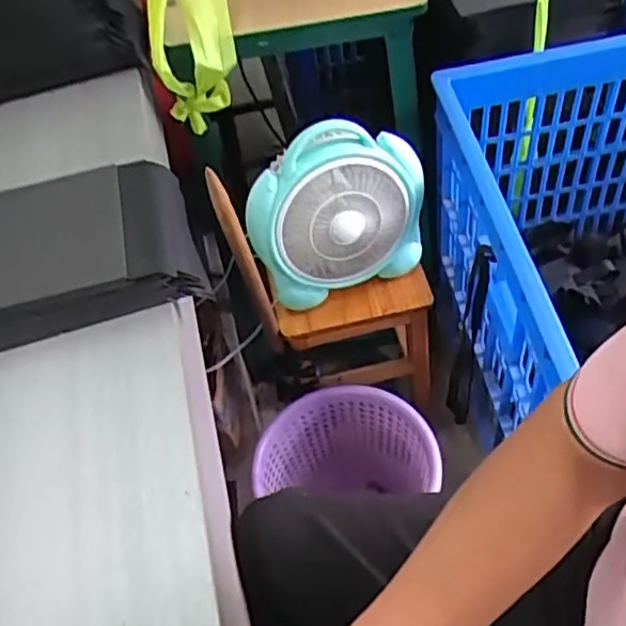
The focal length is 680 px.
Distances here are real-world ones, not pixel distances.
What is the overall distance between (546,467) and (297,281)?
0.576 m

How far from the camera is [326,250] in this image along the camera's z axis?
90.2 cm

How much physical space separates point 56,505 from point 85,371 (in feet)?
0.379

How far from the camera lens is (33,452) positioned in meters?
0.553

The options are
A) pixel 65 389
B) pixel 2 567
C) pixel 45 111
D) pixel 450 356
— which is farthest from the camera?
pixel 450 356

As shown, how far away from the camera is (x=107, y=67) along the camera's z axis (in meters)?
0.835

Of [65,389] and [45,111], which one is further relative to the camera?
[45,111]

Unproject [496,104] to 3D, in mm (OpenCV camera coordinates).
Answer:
(274, -308, 1014)

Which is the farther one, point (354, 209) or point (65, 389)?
point (354, 209)

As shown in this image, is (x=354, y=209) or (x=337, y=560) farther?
(x=354, y=209)

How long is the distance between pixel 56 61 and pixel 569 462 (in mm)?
712

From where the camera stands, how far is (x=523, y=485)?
0.388 metres

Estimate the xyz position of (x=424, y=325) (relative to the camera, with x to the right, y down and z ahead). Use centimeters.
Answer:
(16.6, 2.0, 99.3)

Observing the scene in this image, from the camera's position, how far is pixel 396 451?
43.62 inches

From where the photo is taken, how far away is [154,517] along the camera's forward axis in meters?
0.494

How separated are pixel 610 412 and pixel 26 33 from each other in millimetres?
723

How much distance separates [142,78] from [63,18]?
111 millimetres

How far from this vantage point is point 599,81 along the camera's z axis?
3.334 ft

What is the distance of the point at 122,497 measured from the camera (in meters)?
0.512

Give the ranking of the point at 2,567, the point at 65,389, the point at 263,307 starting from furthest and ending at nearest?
1. the point at 263,307
2. the point at 65,389
3. the point at 2,567

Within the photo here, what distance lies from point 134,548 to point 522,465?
0.279 metres

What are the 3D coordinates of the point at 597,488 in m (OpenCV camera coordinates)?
(0.177, 0.110, 0.409)

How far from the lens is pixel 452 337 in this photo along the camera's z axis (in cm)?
133.4
